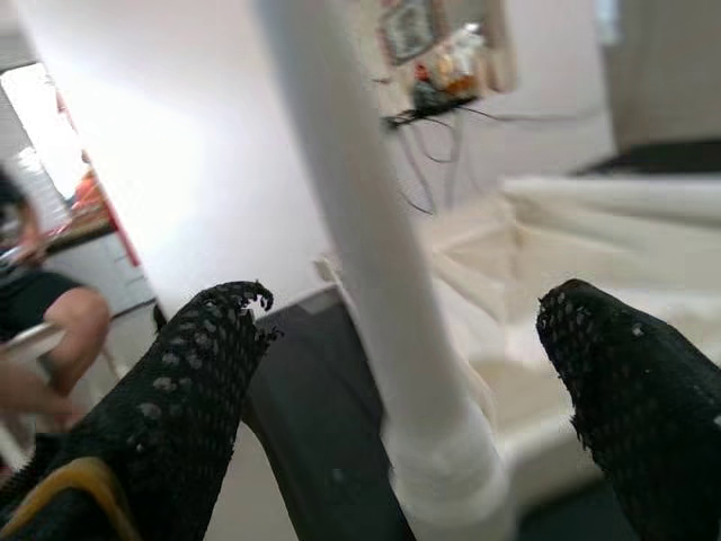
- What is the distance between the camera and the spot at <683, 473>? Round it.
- About 6 centimeters.
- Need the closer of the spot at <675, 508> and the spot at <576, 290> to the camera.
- The spot at <675, 508>.
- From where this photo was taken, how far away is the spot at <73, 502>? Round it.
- About 5 centimeters.
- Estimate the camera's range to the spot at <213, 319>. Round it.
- About 8 centimeters.
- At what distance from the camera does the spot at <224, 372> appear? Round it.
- About 8 centimeters.
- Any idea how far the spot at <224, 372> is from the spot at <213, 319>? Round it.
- About 1 centimeter.
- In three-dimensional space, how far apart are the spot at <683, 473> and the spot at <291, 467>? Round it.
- About 24 centimeters.
